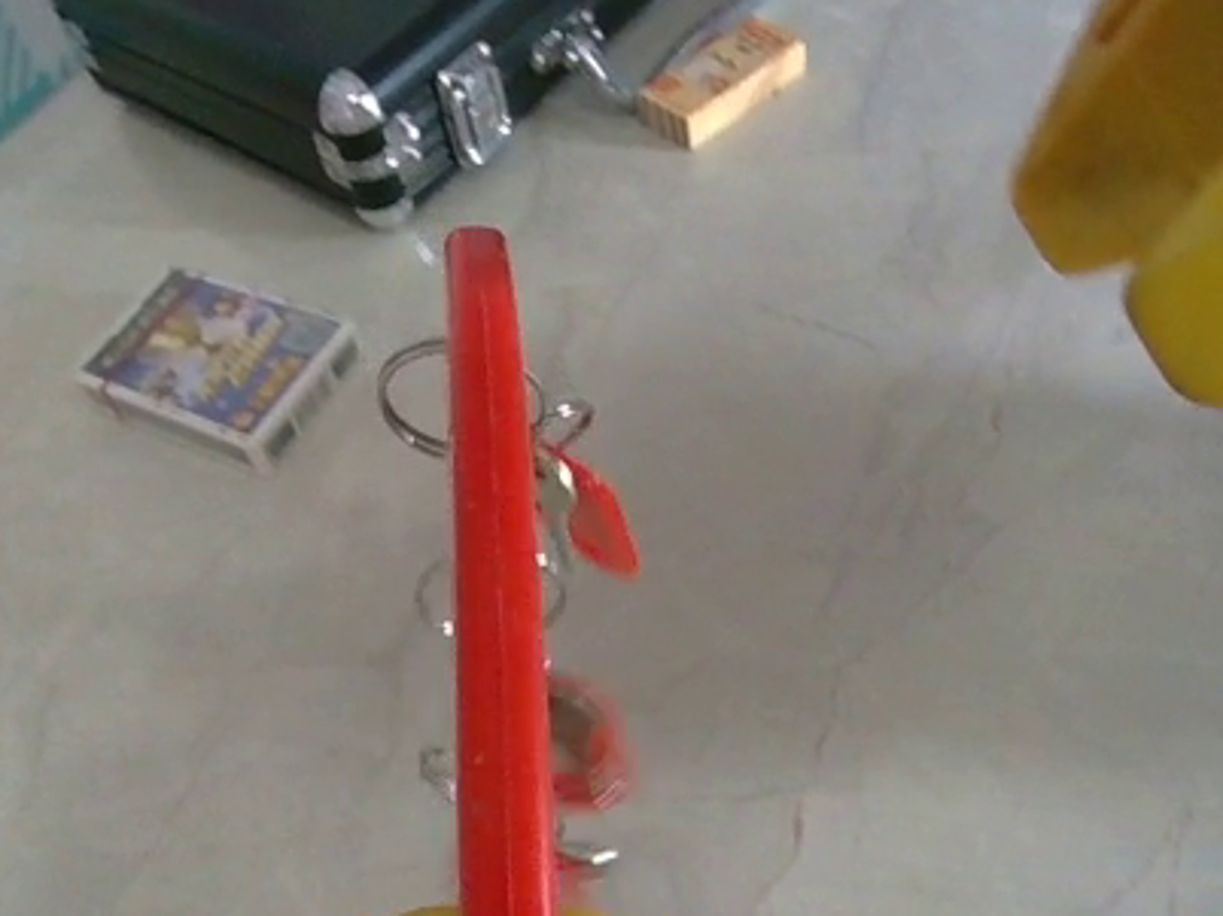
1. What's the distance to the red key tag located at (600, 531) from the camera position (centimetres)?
35.0cm
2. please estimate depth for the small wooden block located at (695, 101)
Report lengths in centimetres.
44.0cm
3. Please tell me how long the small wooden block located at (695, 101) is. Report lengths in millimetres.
65mm
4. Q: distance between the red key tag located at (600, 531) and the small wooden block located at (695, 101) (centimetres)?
18.8cm
